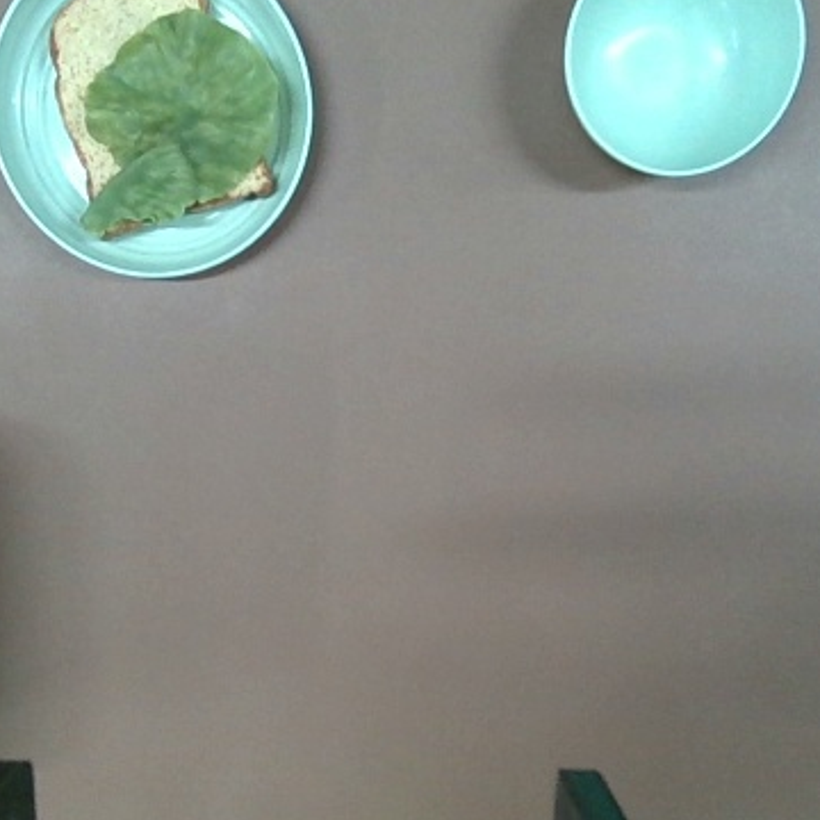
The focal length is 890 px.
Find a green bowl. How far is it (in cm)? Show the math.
Pixel: (686, 30)
Opposite edges: (566, 51), (802, 51)
Span in pixels = 802 - 566 = 236 px
Real span ≈ 13.4 cm
Depth = focal length * real span / span in pixels = 890 * 13.4 / 236 = 50.5 cm
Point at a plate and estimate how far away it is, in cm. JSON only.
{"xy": [42, 171], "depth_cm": 55.4}
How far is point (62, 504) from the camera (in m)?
0.62
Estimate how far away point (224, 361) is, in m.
0.59
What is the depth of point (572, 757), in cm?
65.6
